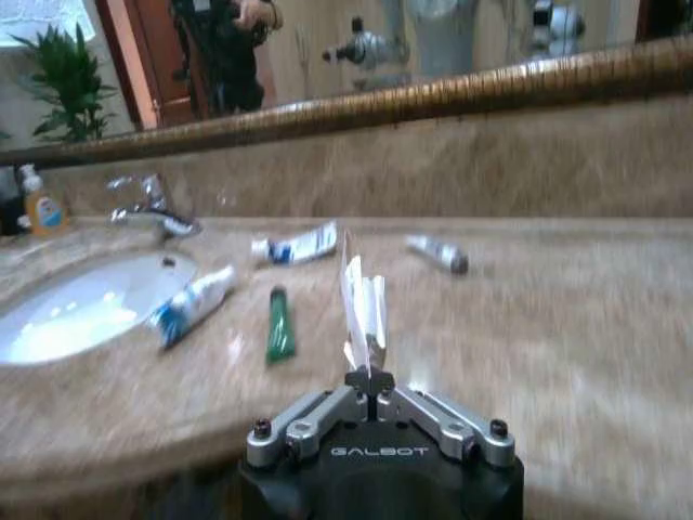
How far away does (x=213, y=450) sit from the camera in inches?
14.35

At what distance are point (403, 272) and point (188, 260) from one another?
0.45m

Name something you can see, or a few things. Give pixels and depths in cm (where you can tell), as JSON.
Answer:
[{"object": "crumpled white wrapper", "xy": [360, 304]}, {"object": "dark cap", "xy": [460, 263], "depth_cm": 47.8}]

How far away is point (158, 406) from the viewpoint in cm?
39.8

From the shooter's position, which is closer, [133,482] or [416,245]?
[133,482]

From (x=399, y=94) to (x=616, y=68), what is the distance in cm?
29.5

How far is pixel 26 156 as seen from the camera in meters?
1.13

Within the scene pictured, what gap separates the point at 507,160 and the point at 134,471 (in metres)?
0.58

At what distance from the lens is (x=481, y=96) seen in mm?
529

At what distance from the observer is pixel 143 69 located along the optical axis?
7.884ft

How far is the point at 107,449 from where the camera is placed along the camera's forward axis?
0.37 metres

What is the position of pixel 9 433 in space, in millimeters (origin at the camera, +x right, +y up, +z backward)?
(-400, -146, -412)

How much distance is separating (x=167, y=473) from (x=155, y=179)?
590 millimetres

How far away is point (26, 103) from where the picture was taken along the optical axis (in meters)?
1.34

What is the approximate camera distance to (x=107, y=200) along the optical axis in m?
1.06

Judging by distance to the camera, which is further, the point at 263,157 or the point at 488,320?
the point at 263,157

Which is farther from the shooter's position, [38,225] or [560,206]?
[38,225]

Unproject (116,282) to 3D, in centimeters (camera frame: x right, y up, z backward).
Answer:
(-51.8, -2.3, -77.4)
